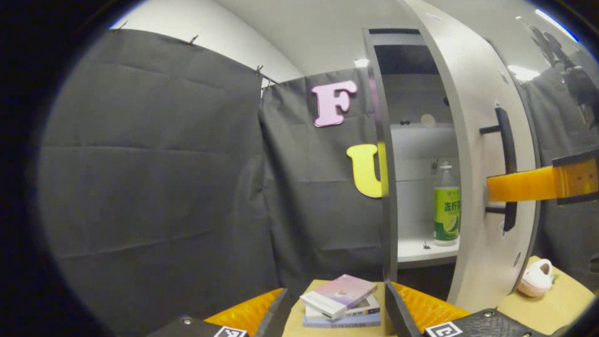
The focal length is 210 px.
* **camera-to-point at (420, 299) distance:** 8.6 centimeters
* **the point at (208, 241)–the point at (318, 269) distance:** 64.2 centimeters
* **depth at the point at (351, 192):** 103.2 centimeters
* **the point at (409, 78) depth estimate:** 63.3 centimeters
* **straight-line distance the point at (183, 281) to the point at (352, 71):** 165.5 centimeters
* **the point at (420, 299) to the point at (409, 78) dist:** 82.4 centimeters
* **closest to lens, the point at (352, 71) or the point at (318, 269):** the point at (318, 269)
